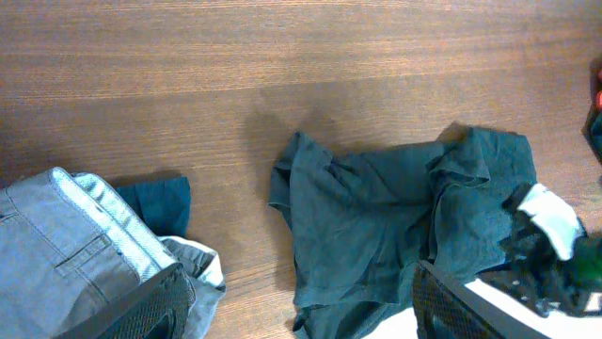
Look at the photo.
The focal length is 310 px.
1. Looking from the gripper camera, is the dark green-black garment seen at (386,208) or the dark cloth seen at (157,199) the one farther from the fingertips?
The dark green-black garment.
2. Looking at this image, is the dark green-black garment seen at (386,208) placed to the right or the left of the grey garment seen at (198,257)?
Right.
